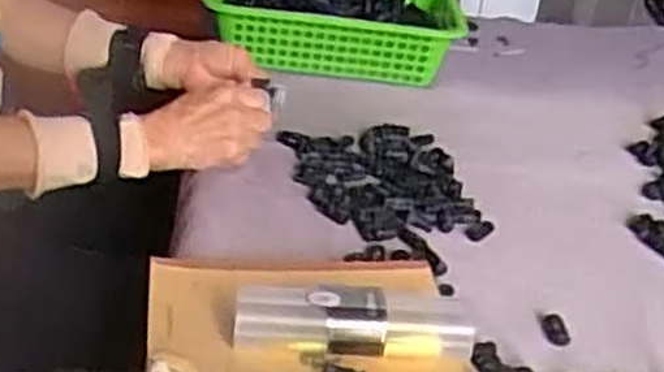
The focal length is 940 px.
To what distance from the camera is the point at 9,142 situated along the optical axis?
0.73 meters

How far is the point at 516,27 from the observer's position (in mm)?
1445

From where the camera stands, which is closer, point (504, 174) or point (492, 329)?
point (492, 329)

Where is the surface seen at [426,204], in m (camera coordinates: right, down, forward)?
(0.083, 0.017, 0.839)

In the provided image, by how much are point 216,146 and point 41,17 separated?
30.5 cm

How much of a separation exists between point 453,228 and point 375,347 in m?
0.23

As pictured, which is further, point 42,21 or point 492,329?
point 42,21

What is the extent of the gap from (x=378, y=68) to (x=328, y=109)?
0.249 ft

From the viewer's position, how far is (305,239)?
77.1 cm

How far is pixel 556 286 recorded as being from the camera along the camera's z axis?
777mm

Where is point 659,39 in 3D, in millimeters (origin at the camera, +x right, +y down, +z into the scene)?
(486, -218, 1442)

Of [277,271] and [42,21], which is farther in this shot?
[42,21]

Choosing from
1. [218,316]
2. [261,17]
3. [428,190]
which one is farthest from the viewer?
[261,17]

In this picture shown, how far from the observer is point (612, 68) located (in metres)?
1.29

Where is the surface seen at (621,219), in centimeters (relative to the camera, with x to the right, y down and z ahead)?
(26.6, 3.1, 88.9)

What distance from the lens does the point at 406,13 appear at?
113.4cm

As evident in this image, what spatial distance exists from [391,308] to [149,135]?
33.2 centimetres

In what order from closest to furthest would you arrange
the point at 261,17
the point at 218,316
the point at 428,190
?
the point at 218,316 < the point at 428,190 < the point at 261,17

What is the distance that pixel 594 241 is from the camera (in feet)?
2.79

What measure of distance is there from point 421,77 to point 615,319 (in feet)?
1.42

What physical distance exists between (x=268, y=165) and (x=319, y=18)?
0.25 m

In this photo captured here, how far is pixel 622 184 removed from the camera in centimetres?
95.7

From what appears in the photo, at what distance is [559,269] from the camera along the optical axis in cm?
80.4
